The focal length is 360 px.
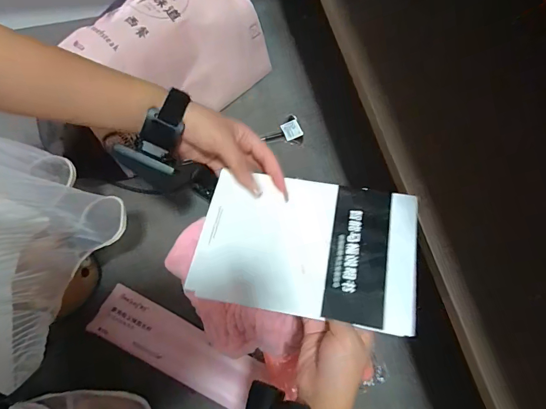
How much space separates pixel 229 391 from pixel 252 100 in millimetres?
461

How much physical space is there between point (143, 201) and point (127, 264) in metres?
0.098

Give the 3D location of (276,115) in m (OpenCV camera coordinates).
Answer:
(0.007, -0.155, 0.627)

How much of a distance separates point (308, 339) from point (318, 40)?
0.499 meters

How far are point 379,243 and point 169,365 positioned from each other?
345 mm

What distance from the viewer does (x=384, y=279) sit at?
33.5cm

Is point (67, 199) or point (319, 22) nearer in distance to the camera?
point (67, 199)

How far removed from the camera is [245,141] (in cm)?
38.0

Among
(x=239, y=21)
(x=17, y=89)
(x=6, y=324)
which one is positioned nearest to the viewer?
(x=17, y=89)

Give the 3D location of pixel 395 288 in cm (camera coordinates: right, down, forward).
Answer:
(11.2, 7.7, 33.0)

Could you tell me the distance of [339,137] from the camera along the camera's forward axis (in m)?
0.632

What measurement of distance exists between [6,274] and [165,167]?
0.567 feet

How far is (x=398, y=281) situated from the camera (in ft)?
1.096

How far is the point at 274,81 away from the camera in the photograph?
0.647 metres

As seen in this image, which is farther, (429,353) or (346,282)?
(429,353)

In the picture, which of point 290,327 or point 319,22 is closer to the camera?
point 290,327

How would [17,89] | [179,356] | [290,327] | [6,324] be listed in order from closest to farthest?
1. [17,89]
2. [6,324]
3. [290,327]
4. [179,356]

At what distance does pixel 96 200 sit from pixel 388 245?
0.330m

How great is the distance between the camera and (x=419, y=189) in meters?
0.593

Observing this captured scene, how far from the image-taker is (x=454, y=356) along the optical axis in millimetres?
515

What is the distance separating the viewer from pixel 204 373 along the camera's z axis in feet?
1.648

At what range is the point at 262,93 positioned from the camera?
639 mm

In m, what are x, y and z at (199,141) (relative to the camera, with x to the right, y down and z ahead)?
(-0.076, -0.065, 0.370)
